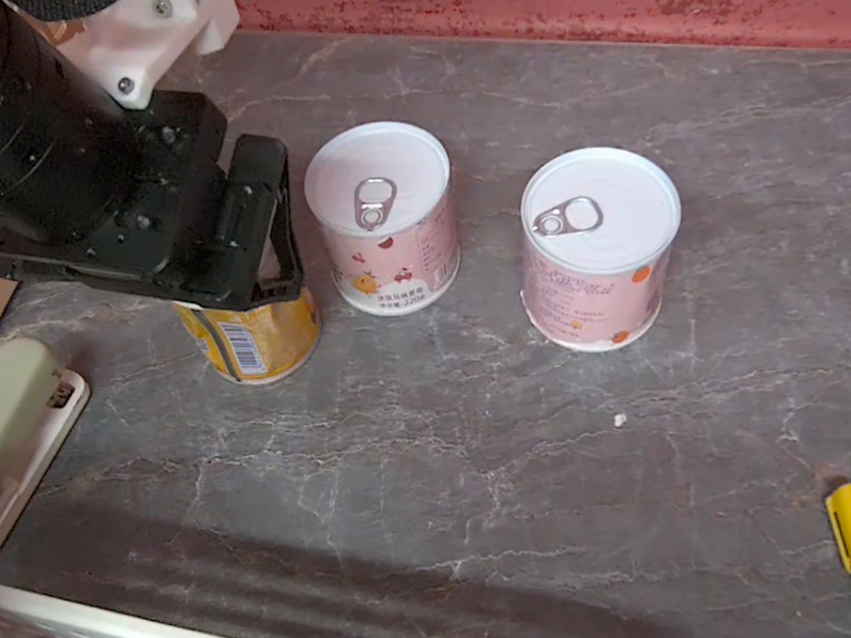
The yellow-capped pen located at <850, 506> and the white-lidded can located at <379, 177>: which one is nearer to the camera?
yellow-capped pen
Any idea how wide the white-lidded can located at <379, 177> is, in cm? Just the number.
6.7
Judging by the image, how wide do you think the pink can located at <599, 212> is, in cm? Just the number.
6.6
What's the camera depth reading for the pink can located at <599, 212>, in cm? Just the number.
34.6
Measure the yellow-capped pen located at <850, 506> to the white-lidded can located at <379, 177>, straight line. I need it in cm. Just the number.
26.7
